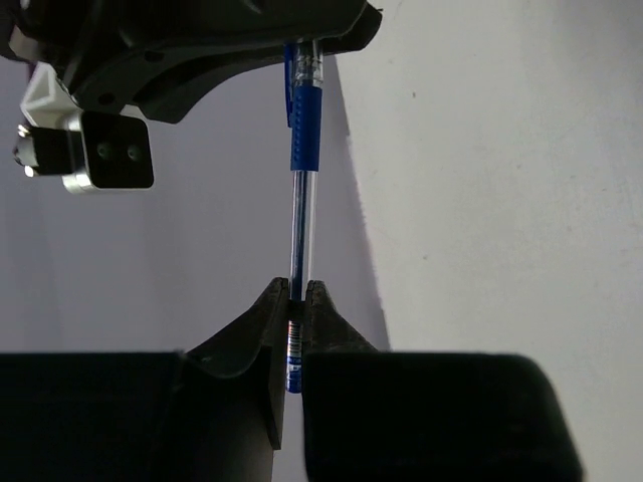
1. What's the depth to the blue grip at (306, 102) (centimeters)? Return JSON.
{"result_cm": 13.5}
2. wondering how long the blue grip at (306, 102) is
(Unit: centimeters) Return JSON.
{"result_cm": 2.8}
